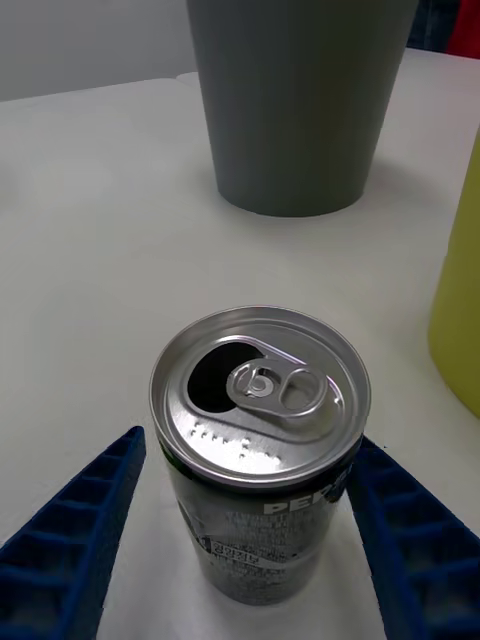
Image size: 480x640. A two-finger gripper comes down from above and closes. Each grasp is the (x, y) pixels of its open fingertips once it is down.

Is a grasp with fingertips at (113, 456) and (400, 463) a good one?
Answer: Yes

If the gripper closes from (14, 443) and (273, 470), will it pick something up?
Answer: No

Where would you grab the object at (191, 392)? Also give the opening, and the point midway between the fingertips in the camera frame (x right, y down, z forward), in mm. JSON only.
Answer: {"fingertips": [[129, 431], [388, 450]], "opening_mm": 75, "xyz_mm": [6, 34, 114]}

